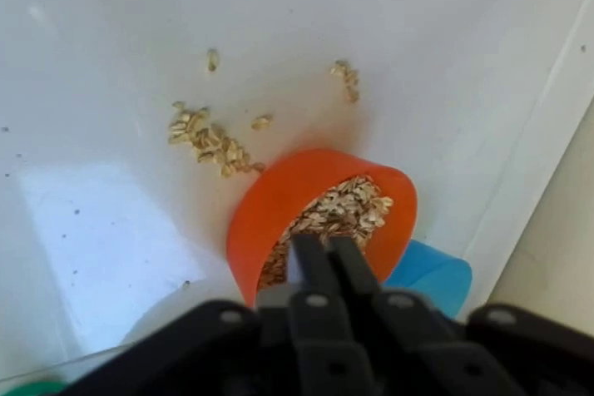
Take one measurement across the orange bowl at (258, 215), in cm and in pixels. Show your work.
Real size ≈ 11.4 cm
Edge pixels: (226, 235), (416, 201)
Apparent size = √((416 − 226)² + (235 − 201)²) = 193 px
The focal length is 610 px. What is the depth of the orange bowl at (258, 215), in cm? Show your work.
Distance from the camera = focal length × real size / apparent size = 610 × 11.4 / 193 = 36.0 cm
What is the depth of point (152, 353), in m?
0.107
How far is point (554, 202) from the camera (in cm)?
62.5
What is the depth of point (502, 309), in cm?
12.3
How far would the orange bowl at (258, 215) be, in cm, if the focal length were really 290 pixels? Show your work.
Distance from the camera = focal length × real size / apparent size = 290 × 11.4 / 193 = 17.1 cm
